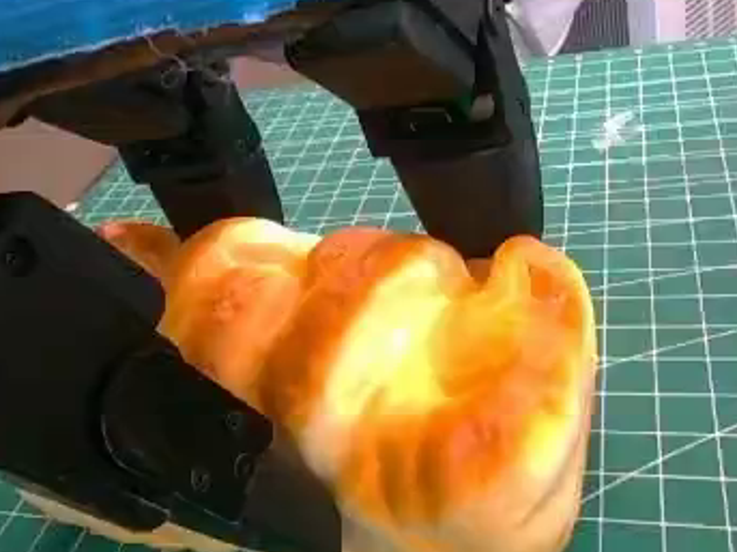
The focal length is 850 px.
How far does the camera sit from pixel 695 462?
15.1 centimetres

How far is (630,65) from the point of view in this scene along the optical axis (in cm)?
28.0

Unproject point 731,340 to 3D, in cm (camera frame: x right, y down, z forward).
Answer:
(7.1, 1.2, 17.2)

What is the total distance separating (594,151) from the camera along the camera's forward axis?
0.792 ft

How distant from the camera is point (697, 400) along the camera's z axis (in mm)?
162

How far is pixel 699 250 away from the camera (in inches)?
7.74

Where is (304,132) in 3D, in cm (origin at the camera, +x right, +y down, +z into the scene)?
(-2.3, -5.1, 29.5)

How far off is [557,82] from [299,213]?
99 mm

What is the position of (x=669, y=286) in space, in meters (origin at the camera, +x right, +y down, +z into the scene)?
(0.065, 0.002, 0.189)

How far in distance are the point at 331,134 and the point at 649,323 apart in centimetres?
14.2

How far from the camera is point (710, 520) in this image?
0.14 meters

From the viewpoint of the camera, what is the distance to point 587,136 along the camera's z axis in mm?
249

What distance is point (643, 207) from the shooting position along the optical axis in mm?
214

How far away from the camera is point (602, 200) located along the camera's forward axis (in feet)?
0.72
